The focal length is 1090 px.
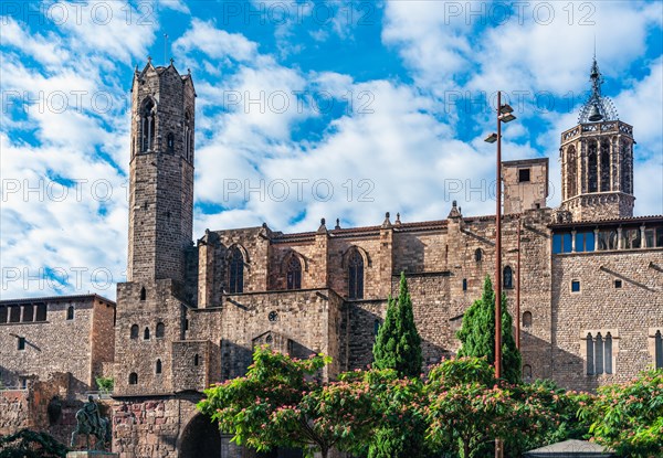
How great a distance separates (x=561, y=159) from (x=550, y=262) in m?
14.6

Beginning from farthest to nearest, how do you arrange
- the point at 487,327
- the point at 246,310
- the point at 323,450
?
the point at 246,310
the point at 487,327
the point at 323,450

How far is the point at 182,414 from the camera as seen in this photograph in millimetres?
56656

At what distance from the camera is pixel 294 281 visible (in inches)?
2534

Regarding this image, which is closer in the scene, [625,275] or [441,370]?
[441,370]

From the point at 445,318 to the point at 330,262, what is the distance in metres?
9.03

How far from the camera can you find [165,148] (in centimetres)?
6506

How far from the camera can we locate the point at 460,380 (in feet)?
126

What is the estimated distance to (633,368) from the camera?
52.9m

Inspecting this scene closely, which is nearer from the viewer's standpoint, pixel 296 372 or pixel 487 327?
pixel 296 372

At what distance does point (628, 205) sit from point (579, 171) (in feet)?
11.7

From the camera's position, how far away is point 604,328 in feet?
177

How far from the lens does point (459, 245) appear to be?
5894 cm

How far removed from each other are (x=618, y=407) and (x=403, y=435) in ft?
36.7

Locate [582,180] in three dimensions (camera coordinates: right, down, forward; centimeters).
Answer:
(1528, -296, 6631)

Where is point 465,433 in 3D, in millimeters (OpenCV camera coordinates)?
(4395, 6693, 35719)

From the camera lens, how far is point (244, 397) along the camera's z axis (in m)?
38.8

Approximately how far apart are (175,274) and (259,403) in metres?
27.3

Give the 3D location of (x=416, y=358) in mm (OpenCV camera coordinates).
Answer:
(4044, 6184, 52188)

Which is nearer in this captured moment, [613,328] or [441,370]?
[441,370]

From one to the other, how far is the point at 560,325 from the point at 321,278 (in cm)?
1496

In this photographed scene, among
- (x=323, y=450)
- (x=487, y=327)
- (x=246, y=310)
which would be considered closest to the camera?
(x=323, y=450)

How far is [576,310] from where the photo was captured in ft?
180
